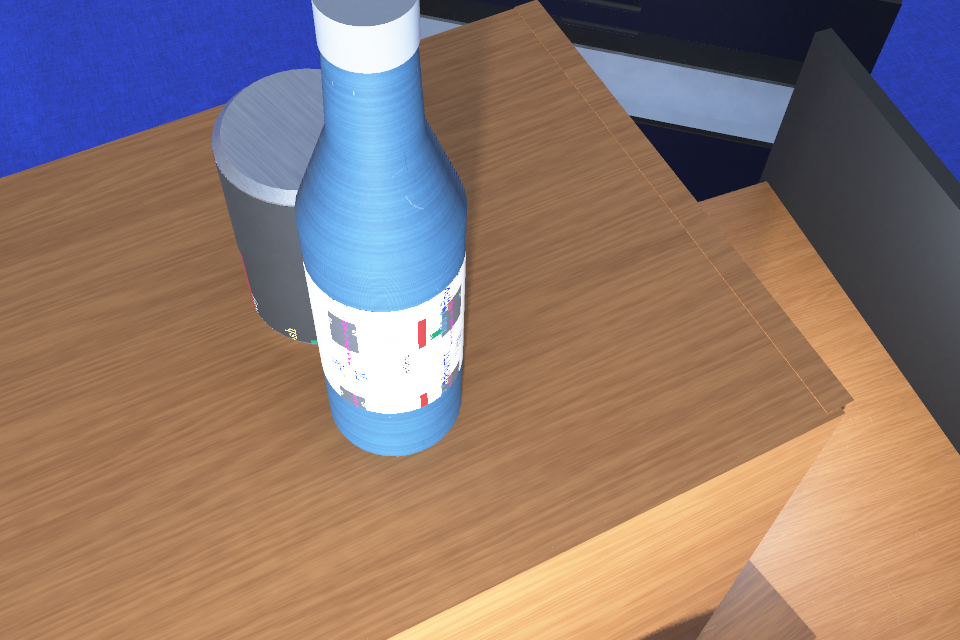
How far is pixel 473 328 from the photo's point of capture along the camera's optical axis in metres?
0.512

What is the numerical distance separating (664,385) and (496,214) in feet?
0.412

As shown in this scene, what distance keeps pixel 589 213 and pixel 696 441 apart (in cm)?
13.6

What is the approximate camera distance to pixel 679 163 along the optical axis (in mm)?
1743

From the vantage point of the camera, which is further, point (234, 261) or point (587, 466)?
point (234, 261)

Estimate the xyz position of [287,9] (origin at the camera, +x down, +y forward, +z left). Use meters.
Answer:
(-0.707, 2.449, 0.438)

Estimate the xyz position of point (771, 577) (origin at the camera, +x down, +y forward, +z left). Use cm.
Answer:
(24.8, 103.4, -28.0)

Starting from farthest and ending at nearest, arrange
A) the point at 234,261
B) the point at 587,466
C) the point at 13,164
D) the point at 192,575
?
the point at 13,164 → the point at 234,261 → the point at 587,466 → the point at 192,575

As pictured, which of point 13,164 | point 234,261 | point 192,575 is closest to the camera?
point 192,575

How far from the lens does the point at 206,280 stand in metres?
0.522

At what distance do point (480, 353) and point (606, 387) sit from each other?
0.061 m

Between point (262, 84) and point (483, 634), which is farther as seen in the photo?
point (483, 634)

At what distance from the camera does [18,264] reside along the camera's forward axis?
20.64 inches

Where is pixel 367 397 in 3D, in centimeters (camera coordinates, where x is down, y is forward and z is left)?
(3.1, 43.1, 4.5)

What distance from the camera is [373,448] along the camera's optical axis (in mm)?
470

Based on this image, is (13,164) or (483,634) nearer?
(483,634)

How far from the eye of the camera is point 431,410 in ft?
1.475

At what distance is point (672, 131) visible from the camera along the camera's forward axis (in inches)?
66.47

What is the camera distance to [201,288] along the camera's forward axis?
20.46 inches

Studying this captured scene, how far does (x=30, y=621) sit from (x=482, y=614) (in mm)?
185

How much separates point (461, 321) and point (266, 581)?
135mm

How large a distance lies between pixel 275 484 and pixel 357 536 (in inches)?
1.72

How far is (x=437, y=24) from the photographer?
184.6cm
